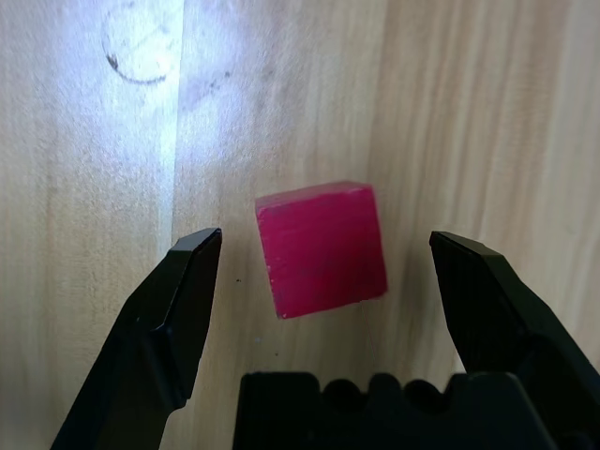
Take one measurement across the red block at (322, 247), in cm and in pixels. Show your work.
True span ≈ 4.0 cm
Edges: (264, 259), (381, 236)
Span in pixels = √((381 - 264)² + (259 - 236)²) = 119 px
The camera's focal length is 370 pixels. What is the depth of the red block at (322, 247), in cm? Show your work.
Depth = focal length × true span / span in pixels = 370 × 4.0 / 119 = 12.4 cm
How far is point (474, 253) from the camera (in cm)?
10.3
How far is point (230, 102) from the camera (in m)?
0.15
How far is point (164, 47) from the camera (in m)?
0.14
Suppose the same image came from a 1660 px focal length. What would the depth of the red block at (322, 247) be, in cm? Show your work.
Depth = focal length × true span / span in pixels = 1660 × 4.0 / 119 = 55.8 cm
